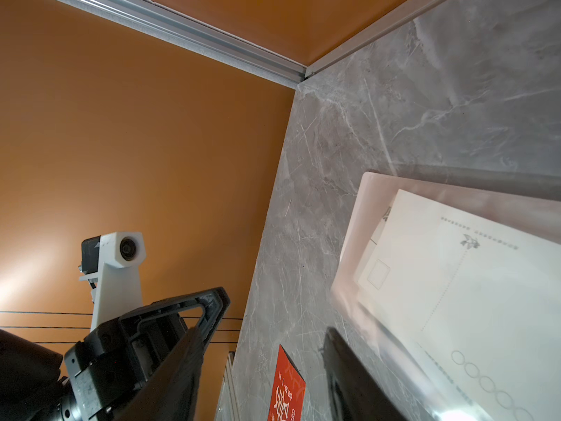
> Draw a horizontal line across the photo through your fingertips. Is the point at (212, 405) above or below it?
below
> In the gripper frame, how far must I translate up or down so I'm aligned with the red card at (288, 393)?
310 mm down
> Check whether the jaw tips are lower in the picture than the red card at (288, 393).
no
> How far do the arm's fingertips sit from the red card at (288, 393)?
341 mm
